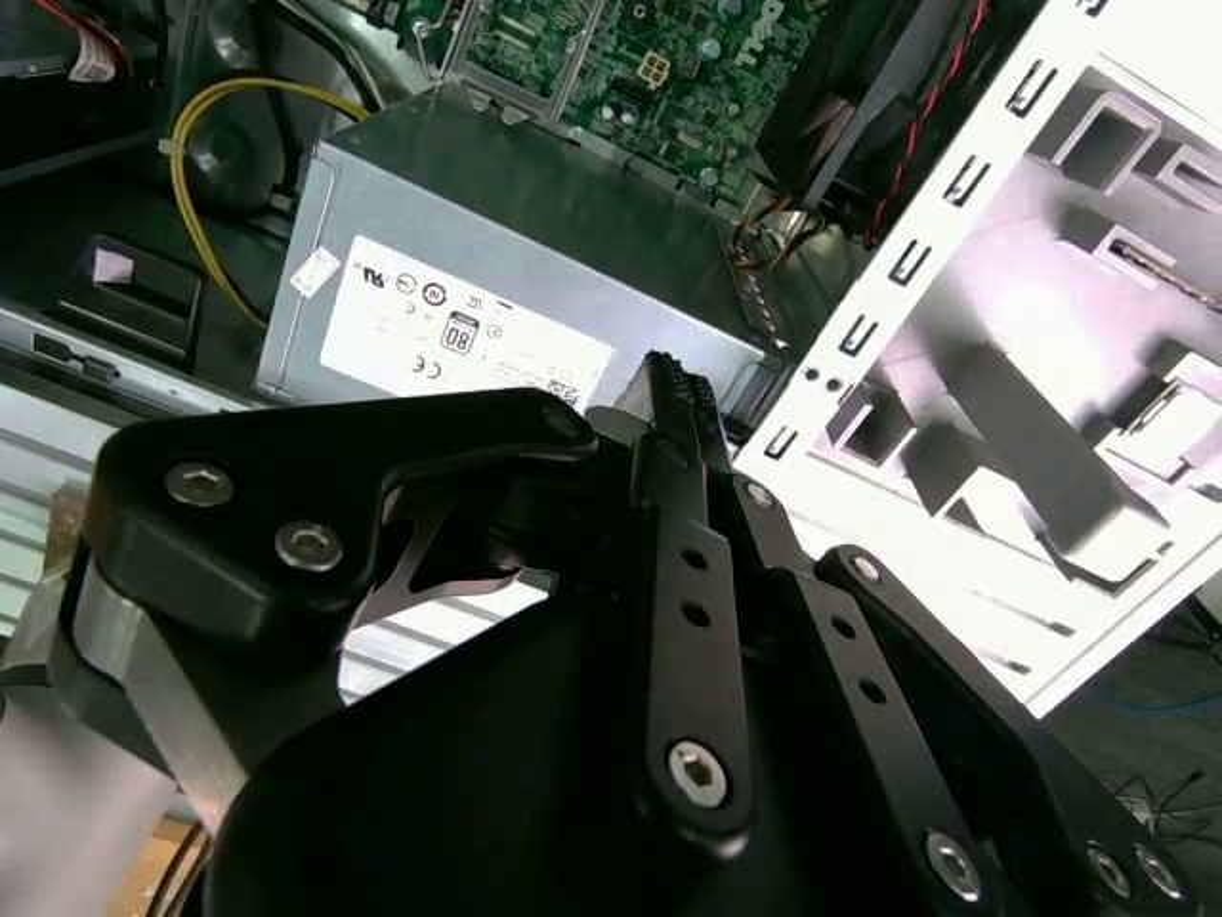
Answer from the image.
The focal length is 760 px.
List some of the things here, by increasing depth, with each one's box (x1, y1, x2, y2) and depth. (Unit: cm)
silver power supply unit: [258, 94, 810, 424], 20.5 cm
yellow cable: [170, 76, 370, 327], 26.5 cm
green circuit board: [395, 0, 829, 206], 30.9 cm

